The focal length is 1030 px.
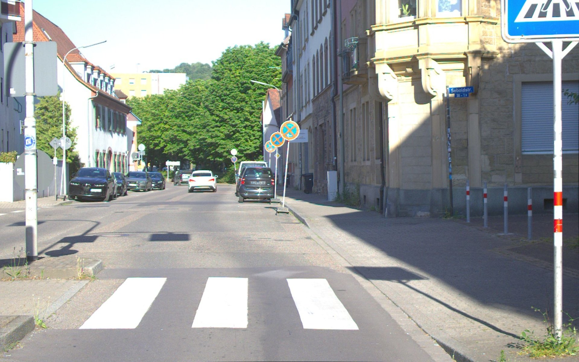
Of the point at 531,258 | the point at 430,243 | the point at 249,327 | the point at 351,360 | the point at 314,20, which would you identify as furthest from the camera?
the point at 314,20

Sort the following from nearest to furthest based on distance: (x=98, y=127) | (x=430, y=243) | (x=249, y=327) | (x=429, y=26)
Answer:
(x=249, y=327) < (x=430, y=243) < (x=429, y=26) < (x=98, y=127)

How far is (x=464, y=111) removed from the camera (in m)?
25.8

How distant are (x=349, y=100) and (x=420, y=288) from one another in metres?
25.4

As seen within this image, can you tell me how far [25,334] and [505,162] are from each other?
18817mm

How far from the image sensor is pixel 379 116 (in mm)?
31461

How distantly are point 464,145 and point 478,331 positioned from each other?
54.9ft

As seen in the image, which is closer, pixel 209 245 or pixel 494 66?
pixel 209 245

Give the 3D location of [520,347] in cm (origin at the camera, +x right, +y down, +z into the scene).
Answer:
(189, 137, 837)

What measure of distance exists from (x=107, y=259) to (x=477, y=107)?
12489mm

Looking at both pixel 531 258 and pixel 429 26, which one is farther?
pixel 429 26

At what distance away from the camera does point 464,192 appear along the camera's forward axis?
25.8 meters

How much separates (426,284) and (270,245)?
7.01 metres

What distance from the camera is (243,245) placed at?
19.5m

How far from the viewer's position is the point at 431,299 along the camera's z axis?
38.4 feet

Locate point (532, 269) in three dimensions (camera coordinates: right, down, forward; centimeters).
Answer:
(333, 124, 1404)

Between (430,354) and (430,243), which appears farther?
(430,243)

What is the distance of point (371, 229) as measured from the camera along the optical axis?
23.1m

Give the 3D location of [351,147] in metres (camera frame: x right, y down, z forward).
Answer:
(2.35, -1.08, 37.83)

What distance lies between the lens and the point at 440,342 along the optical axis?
903cm

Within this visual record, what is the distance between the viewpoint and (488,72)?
25538 millimetres

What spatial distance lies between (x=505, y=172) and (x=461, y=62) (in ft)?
9.60

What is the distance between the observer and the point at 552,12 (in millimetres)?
7681
